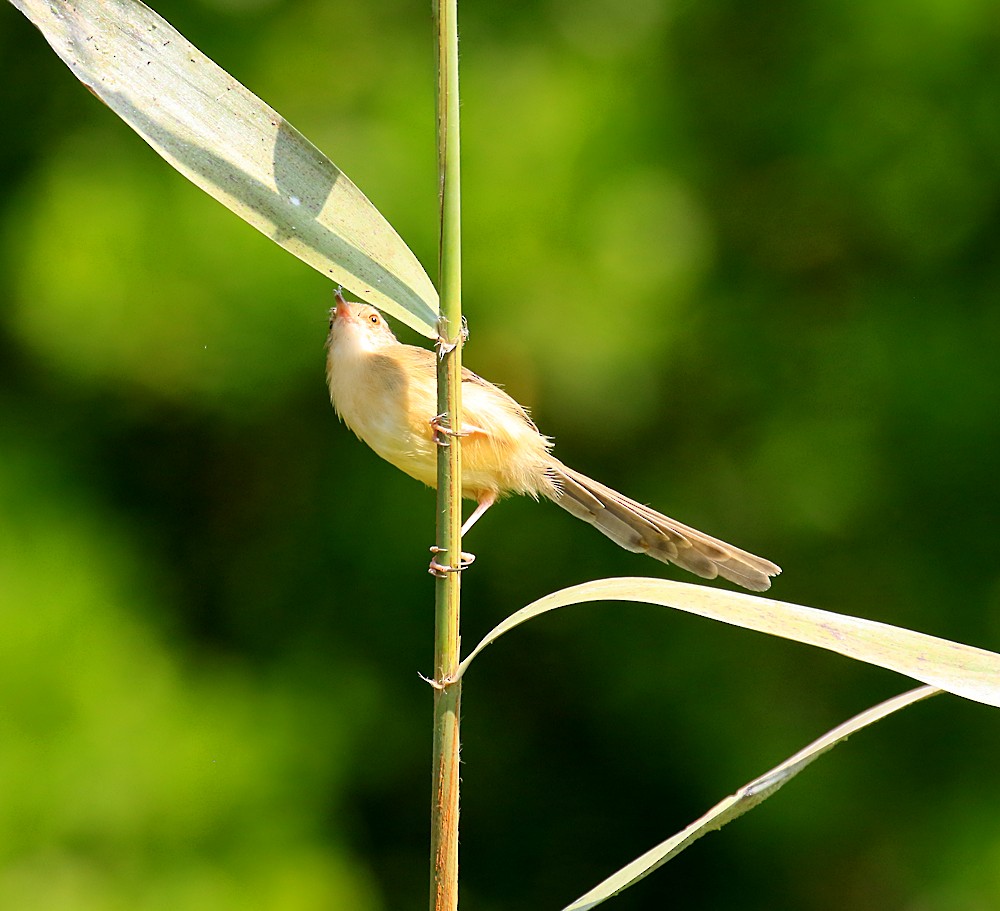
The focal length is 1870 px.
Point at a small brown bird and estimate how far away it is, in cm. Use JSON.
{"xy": [494, 445], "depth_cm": 43.6}
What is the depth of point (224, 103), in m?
0.284
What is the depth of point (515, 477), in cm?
44.6
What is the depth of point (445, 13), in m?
0.266
